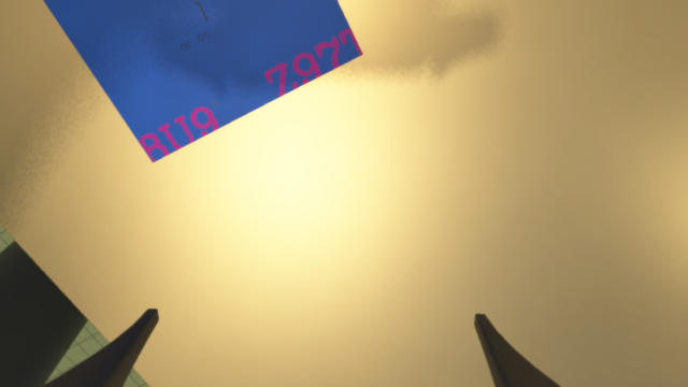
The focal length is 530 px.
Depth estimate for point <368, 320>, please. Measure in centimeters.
About 32.9 centimetres.
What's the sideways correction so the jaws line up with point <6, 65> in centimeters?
About 16.0 centimetres left.
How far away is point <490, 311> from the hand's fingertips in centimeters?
19.7 centimetres.
